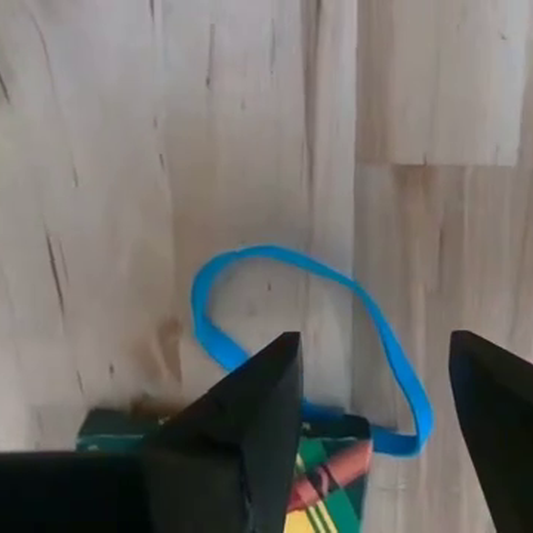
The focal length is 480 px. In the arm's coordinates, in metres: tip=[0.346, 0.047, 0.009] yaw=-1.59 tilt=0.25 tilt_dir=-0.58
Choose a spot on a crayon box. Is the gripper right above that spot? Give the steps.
Crayon box: at (338, 450)
Going straight down, the gripper lands at: (366, 320)
Error right in the image ≈ -0.008 m
Error up in the image ≈ -0.033 m
Image right, in the arm's axes = (cos(yaw), sin(yaw)) = (cos(-1.59), sin(-1.59)) = (-0.019, -1.000)
Image up, in the arm's axes = (-sin(yaw), cos(yaw)) = (1.000, -0.019)
Move = error right × image right + error up × image up = -0.008 × (-0.019, -1.000) + (-0.033) × (1.000, -0.019) = (-0.033, 0.009) m
New position = tip + move = (0.346, 0.047) + (-0.033, 0.009) = (0.313, 0.056) m
Distance to move = √((-0.033)² + 0.009²) = 0.034 m
Lined up (within 0.02 m)? 0.034 ≥ 0.02, so no
